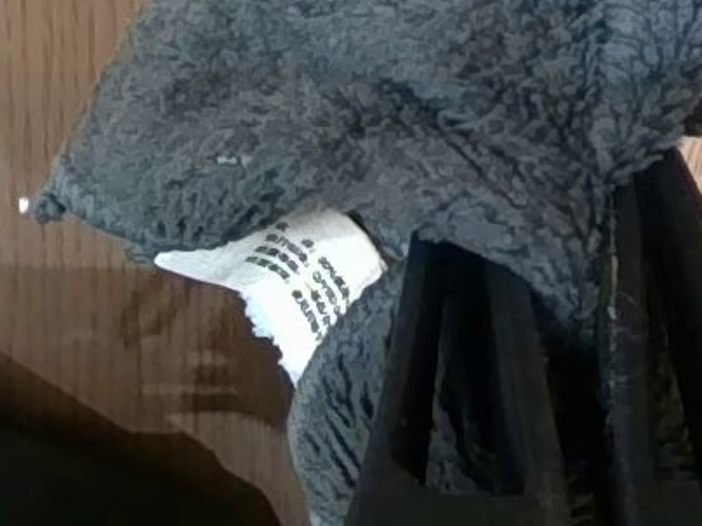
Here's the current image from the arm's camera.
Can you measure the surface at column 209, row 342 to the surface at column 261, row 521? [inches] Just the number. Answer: 4.8
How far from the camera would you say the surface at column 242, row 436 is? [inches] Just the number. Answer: 24.0
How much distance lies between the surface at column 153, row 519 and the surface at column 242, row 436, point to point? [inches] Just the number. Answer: 2.5
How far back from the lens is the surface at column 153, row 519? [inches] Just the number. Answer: 22.7
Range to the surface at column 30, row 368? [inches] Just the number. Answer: 23.4
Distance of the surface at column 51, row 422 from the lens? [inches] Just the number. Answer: 24.3
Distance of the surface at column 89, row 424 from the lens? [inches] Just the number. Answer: 24.2
